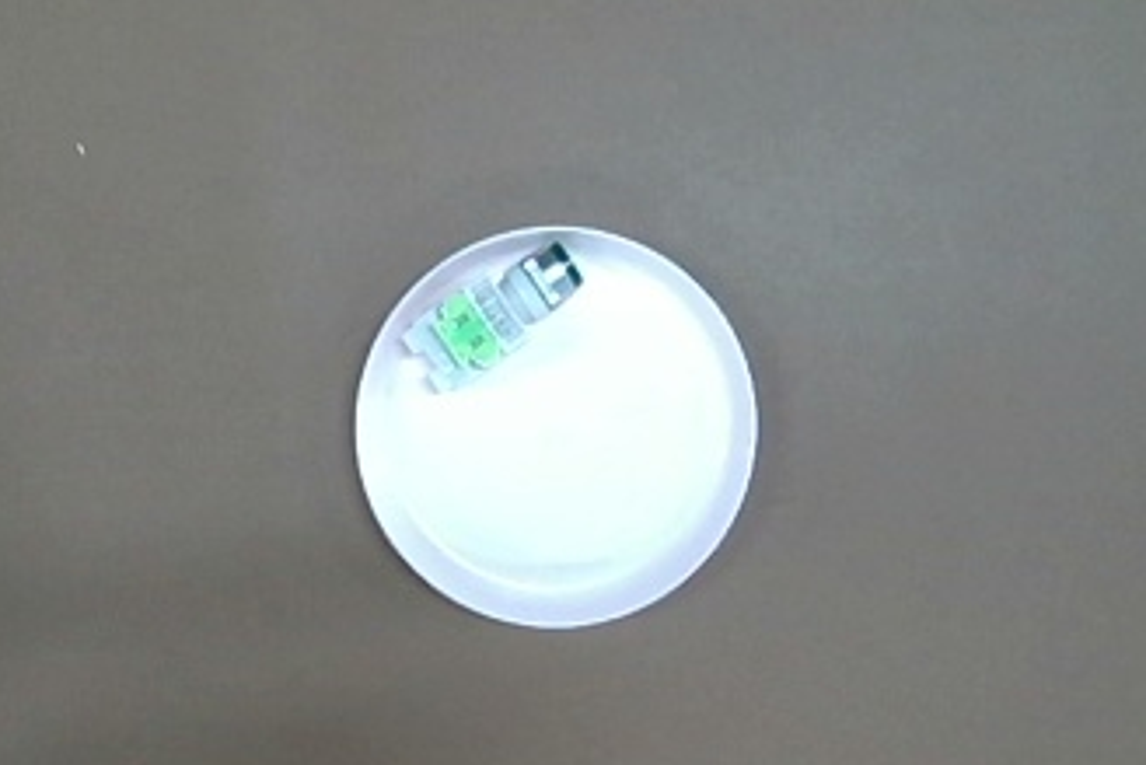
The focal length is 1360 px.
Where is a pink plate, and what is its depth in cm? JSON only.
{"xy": [585, 522], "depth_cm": 64.3}
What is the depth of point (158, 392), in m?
0.64
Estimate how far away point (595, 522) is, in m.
0.64
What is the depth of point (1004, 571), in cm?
64.6
